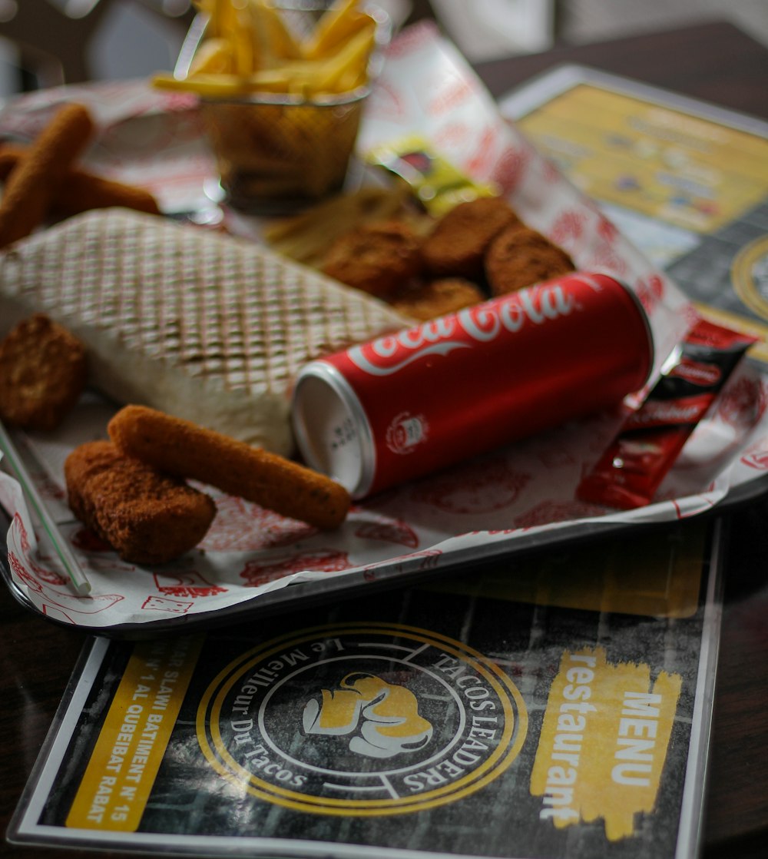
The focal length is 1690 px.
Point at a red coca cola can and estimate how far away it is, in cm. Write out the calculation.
Position in the image: (470, 380)
Edge pixels: (297, 442), (647, 321)
Span in pixels = √((647 - 297)² + (442 - 321)²) = 370 px
Real span ≈ 13.8 cm
Distance from the camera = focal length × real span / span in pixels = 1690 × 13.8 / 370 = 63.0 cm
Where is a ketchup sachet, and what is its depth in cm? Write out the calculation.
Position in the image: (666, 419)
Edge pixels: (602, 503), (729, 330)
Span in pixels = √((729 - 602)² + (503 - 330)²) = 215 px
Real span ≈ 8.1 cm
Distance from the camera = focal length × real span / span in pixels = 1690 × 8.1 / 215 = 63.7 cm
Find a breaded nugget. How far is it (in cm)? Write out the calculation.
Position in the image: (230, 465)
Edge pixels: (110, 421), (348, 510)
Span in pixels = √((348 - 110)² + (510 - 421)²) = 254 px
Real span ≈ 8.9 cm
Distance from the camera = focal length × real span / span in pixels = 1690 × 8.9 / 254 = 59.2 cm
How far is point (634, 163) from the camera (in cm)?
85.7
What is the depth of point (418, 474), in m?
0.628
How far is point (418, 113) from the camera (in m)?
0.895
